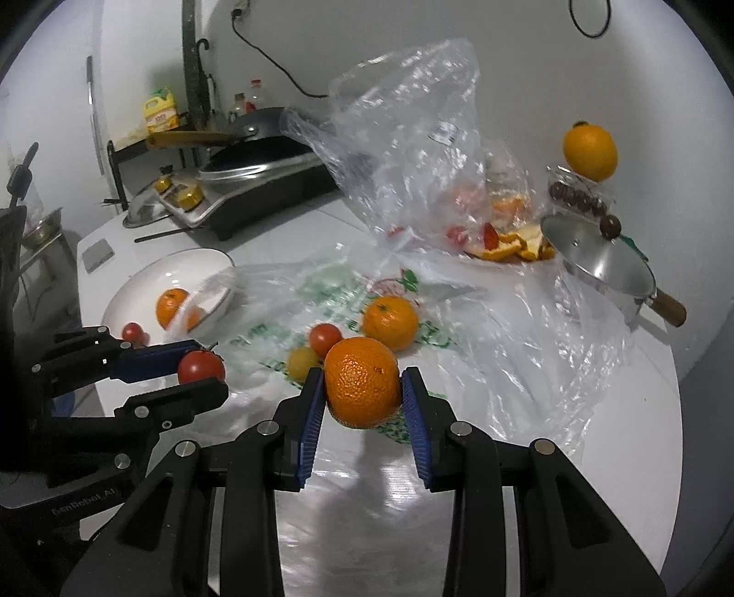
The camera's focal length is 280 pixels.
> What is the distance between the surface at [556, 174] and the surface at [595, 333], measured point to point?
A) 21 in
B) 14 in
B
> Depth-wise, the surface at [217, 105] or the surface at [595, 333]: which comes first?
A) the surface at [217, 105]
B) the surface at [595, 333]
B
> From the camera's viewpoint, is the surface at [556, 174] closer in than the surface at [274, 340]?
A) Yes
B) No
B
